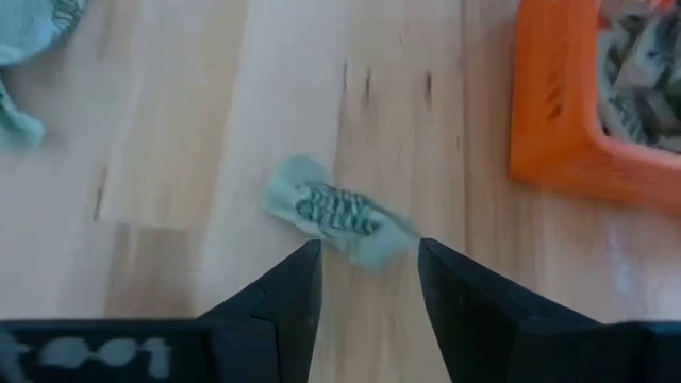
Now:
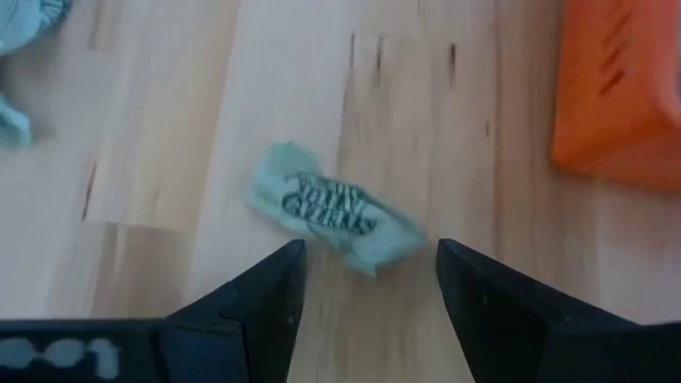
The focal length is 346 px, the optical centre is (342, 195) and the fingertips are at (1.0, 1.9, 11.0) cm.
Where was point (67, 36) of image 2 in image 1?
[75, 44]
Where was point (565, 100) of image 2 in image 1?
[519, 121]
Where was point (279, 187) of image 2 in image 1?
[292, 195]
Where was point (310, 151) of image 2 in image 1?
[318, 164]
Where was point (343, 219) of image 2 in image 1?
[351, 222]
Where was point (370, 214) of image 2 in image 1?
[373, 218]
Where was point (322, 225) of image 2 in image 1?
[333, 227]
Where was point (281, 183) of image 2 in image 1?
[294, 191]
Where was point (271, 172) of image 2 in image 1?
[285, 182]
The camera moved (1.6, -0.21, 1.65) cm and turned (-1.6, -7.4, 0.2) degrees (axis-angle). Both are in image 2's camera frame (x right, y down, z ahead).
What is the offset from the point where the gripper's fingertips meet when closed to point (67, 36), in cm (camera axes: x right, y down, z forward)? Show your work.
Same point in image 1: (75, 44)
Lens distortion: small
Without the rotation = (75, 44) rotated by (1.6, 7.4, -0.2) degrees = (137, 46)
Parallax in x = 137 - 67 = 70 px
Pixels from centre = 137 - 342 = -205 px
Depth = (focal length * move right - pixels from centre * move ahead) / parallax = (346 * 1.6 - (-205) * 1.65) / 70 = (553.6 - (-338.25)) / 70 = 891.85 / 70 = 12.7 cm
Right of the camera: about -10.3 cm
Down from the camera: about -5.9 cm
Offset = (right, down, depth) - fingertips = (-10.3, -5.9, 12.7) - (1.0, 1.9, 11.0) = (-11.3, -7.8, 1.7) cm
Between the fingers? no
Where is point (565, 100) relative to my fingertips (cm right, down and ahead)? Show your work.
Same point in image 1: (519, 121)
Lens distortion: small
Without the rotation = (519, 121) rotated by (1.6, 7.4, -0.2) degrees = (581, 104)
Parallax in x = 581 - 565 = 16 px
Pixels from centre = 581 - 342 = 239 px
Depth = (focal length * move right - pixels from centre * move ahead) / parallax = (346 * 1.6 - 239 * 1.65) / 16 = (553.6 - 394.35) / 16 = 159.25 / 16 = 10.0 cm
Right of the camera = (x - centre x) * depth / focal length = (565 - 342) * 10.0 / 346 = 6.4 cm
Down from the camera = (y - centre y) * depth / focal length = (100 - 195) * 10.0 / 346 = -2.7 cm
Offset = (right, down, depth) - fingertips = (6.4, -2.7, 10.0) - (1.0, 1.9, 11.0) = (5.4, -4.6, -1.0) cm
Between the fingers? no
